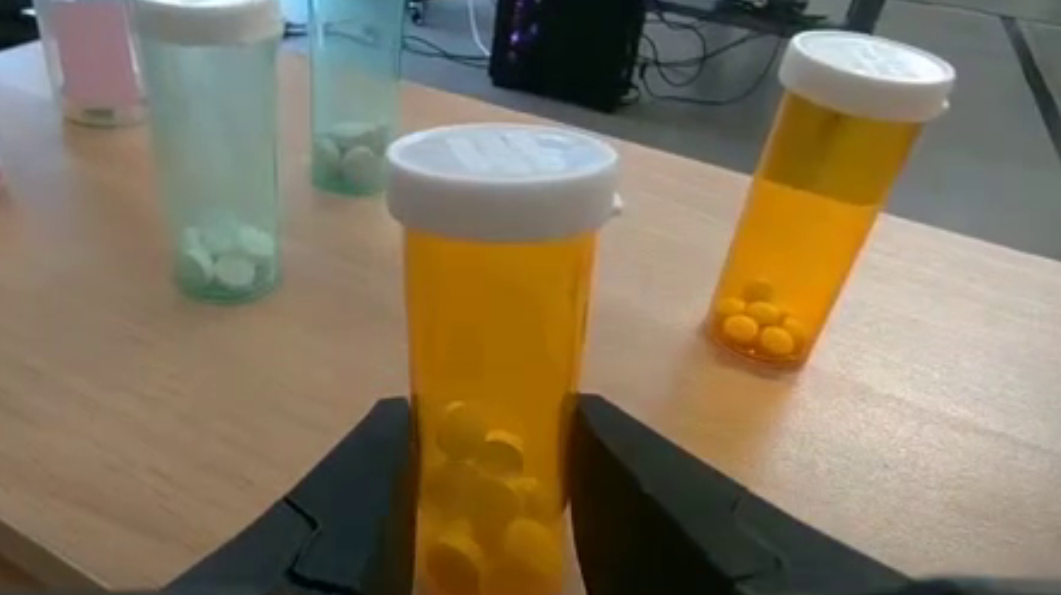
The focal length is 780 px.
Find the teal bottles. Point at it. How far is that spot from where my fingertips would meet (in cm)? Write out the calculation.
Where the fingertips would meet: pixel (497, 428), depth ≈ 10.9 cm
Teal bottles: pixel (217, 137), depth ≈ 14.4 cm
Ahead = object depth − fingertip depth = 14.4 − 10.9 = 3.5 cm
Right of the fingertips ≈ -4.9 cm
Down from the fingertips ≈ -4.8 cm
Distance = √(ahead² + right² + down²) = √(3.5² + (-4.9)² + (-4.8)²) = 7.7 cm
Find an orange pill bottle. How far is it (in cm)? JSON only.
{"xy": [493, 382], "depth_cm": 9.1}
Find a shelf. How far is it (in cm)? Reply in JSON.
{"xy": [1, 428], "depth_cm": 13.1}
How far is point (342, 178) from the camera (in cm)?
20.5
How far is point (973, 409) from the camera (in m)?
0.159
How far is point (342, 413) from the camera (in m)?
0.142
